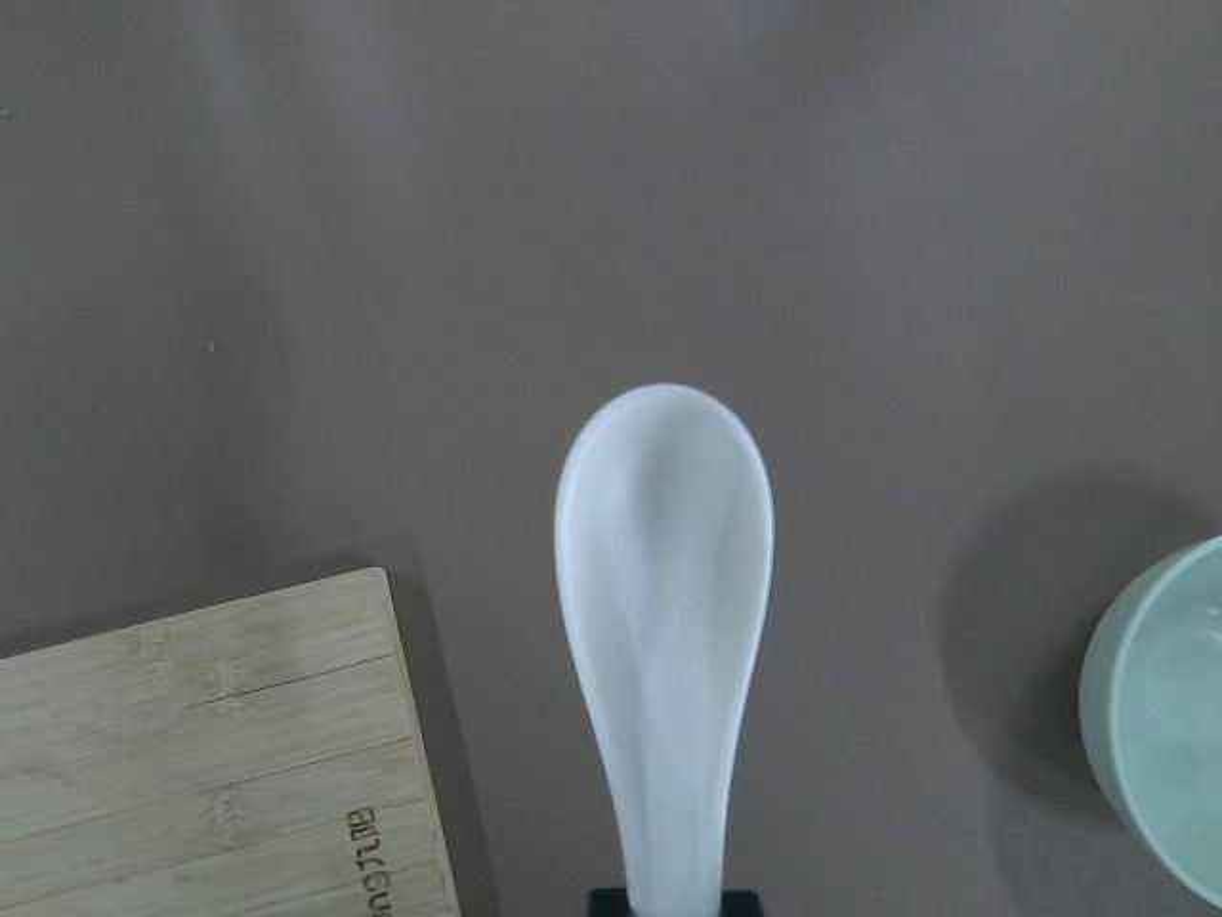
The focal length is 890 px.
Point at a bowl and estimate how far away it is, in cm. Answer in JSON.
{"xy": [1152, 669], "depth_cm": 34.6}
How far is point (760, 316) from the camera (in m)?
0.363
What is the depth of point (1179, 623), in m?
0.346
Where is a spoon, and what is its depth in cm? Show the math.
Pixel: (663, 497)
Endpoints: (571, 650), (755, 650)
Span in pixels = 755 - 571 = 184 px
Actual span ≈ 4.1 cm
Distance from the camera = focal length * actual span / span in pixels = 890 * 4.1 / 184 = 19.8 cm
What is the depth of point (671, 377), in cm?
35.8
